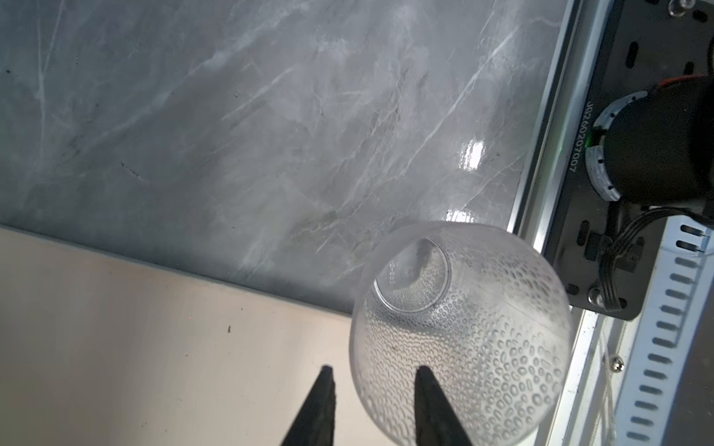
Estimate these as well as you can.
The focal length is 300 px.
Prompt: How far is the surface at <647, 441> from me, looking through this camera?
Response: about 20.8 cm

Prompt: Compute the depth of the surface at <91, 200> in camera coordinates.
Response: about 19.5 cm

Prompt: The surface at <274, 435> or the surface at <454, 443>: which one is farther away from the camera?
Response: the surface at <274, 435>

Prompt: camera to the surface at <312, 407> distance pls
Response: about 7.8 cm

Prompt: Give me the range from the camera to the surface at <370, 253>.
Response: about 19.6 cm

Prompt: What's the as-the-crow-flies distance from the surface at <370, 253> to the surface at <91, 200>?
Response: about 17.3 cm

